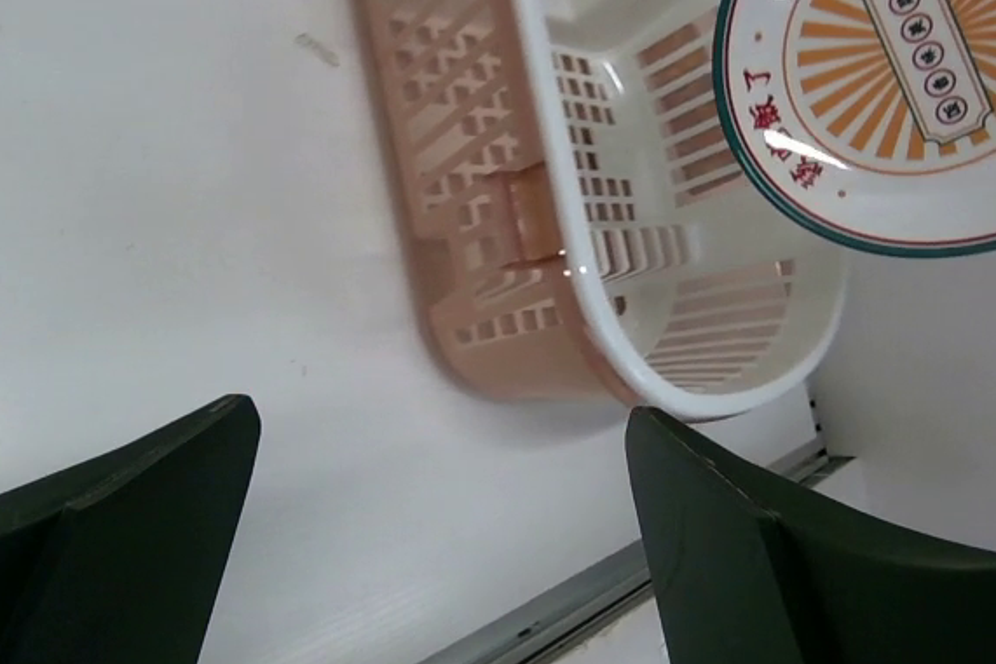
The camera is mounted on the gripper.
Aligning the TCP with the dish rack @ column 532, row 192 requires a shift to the right.
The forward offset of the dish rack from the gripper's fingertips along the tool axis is one hundred sixty-eight millimetres.
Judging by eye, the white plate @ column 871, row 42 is three hundred twenty-five millimetres from the camera.
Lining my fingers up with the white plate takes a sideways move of one hundred ninety-eight millimetres to the right.
